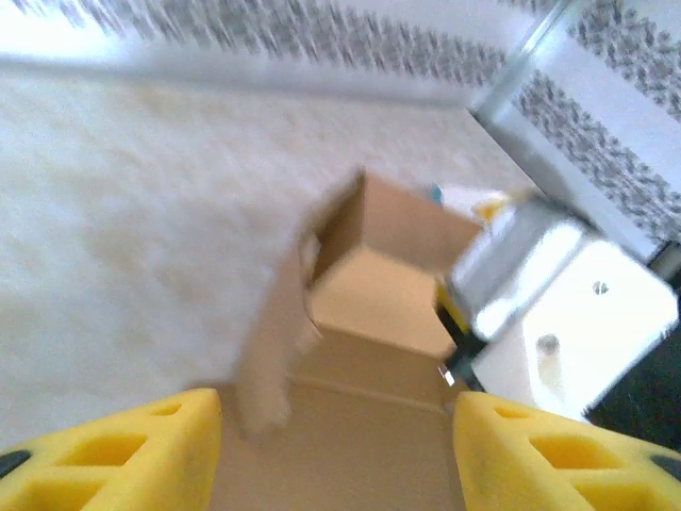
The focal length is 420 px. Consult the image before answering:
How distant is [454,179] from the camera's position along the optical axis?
0.567 m

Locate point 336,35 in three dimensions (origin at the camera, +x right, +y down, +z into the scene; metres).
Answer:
(0.004, -0.282, 0.526)

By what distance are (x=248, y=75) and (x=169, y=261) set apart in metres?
0.300

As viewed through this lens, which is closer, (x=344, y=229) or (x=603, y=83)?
(x=344, y=229)

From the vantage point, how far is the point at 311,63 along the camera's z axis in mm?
540

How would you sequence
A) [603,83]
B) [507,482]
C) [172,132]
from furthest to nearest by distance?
1. [603,83]
2. [172,132]
3. [507,482]

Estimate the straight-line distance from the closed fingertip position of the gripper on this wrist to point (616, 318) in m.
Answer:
0.088

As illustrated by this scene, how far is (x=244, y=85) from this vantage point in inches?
20.07

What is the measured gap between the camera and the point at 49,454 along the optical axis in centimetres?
6.4

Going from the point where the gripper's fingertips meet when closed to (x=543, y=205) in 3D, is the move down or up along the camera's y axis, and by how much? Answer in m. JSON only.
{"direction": "up", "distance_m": 0.050}

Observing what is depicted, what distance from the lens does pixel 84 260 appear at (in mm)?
281

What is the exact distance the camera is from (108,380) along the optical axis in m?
0.242

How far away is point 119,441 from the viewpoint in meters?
0.072

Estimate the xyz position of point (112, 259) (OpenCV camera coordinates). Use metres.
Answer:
(-0.154, 0.000, 0.290)

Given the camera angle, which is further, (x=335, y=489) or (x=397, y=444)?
(x=397, y=444)

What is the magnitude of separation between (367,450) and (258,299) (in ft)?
0.434

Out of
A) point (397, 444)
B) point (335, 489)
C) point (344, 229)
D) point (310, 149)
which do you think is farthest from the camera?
point (310, 149)

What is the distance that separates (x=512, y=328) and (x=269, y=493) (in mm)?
189

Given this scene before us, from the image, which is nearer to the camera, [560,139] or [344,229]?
[344,229]

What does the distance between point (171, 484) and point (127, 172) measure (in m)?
0.328

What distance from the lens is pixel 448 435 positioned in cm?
31.2

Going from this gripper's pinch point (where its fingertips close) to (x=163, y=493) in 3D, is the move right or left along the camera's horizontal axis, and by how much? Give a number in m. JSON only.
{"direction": "left", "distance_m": 0.028}

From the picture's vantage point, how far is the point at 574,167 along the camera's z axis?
2.271ft

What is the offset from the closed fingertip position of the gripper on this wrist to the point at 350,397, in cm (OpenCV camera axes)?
(1.1, 6.5, 20.5)

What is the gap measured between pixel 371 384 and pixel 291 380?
6.3 centimetres

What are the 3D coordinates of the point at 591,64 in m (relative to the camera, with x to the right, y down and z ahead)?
(0.405, -0.306, 0.651)

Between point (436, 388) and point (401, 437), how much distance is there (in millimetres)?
56
